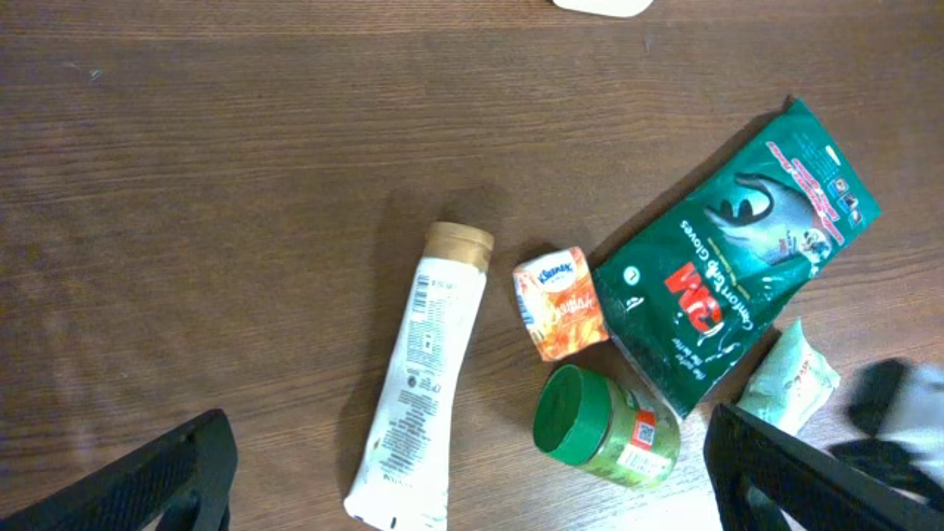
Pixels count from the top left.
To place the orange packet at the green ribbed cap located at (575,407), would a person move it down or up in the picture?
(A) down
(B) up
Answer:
(A) down
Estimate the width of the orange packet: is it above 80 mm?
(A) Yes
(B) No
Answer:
(B) No
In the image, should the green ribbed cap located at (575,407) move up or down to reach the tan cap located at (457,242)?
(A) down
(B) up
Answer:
(B) up
